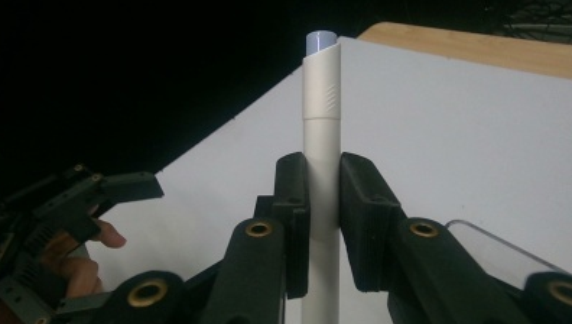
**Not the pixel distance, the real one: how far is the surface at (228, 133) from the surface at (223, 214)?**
The distance from the surface at (228, 133) to the surface at (223, 214) is 14.3 cm.

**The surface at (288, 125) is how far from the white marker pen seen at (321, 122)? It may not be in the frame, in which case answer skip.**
The vector from the white marker pen seen at (321, 122) to the surface at (288, 125) has a length of 34.8 cm.

